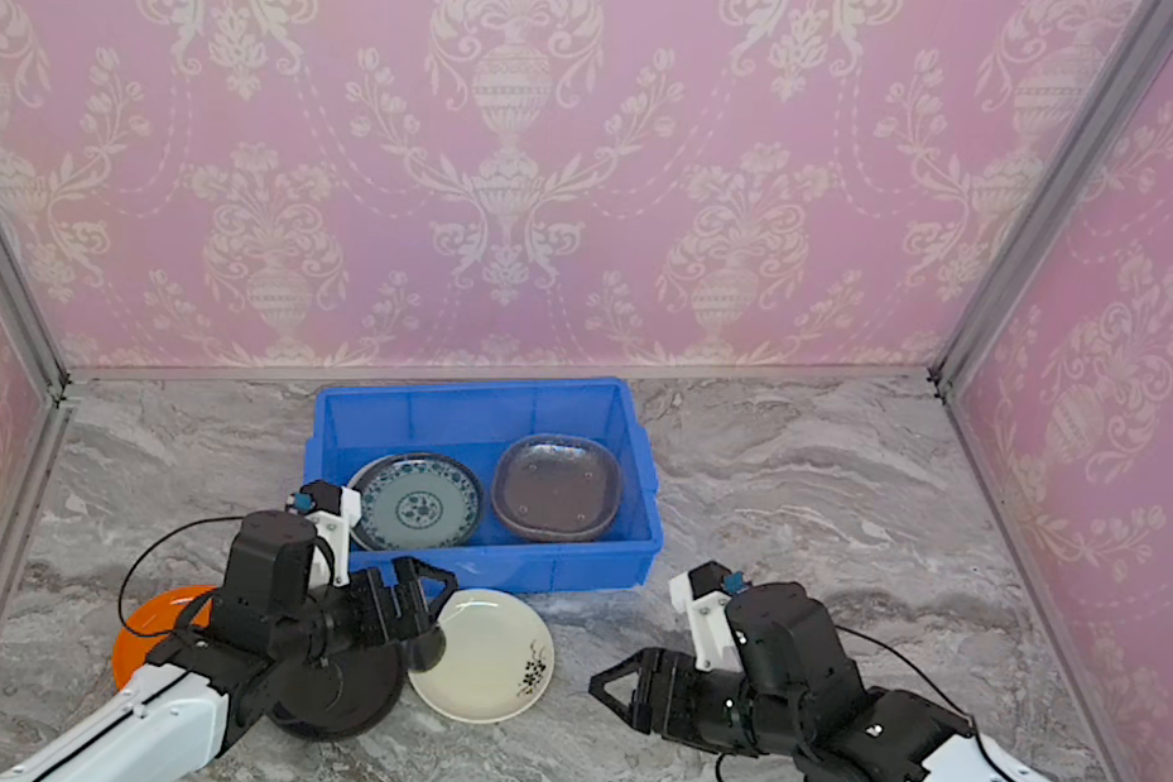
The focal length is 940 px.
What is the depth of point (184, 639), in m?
0.66
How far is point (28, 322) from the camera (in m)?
1.18
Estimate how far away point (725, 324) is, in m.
1.21
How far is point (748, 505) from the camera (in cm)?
110.7
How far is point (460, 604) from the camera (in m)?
1.00
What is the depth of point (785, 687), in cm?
64.7
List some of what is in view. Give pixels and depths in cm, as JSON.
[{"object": "brownish glass plate", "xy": [554, 485], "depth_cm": 110.0}, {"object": "black round plate", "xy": [337, 690], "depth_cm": 77.0}]
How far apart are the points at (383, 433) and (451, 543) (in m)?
0.18
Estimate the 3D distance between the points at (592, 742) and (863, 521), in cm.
43.3
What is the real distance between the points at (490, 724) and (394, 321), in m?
0.54
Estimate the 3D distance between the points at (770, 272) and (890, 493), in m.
0.30
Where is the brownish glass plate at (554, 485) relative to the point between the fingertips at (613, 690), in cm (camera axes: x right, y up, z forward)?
-2.0, 17.2, 27.9
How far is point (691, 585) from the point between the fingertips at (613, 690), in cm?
11.9
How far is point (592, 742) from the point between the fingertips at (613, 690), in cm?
12.1
